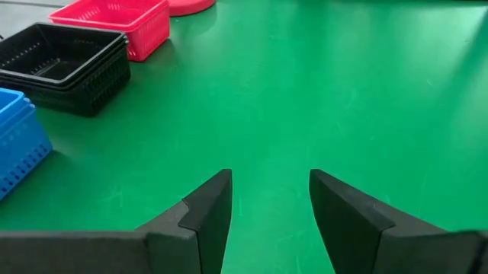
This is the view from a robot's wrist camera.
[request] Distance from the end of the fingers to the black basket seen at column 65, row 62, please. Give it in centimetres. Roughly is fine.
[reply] 43 cm
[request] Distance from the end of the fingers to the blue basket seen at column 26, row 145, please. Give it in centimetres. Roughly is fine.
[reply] 27 cm
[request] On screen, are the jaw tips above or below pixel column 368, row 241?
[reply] above
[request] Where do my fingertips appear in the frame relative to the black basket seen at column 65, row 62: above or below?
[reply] below
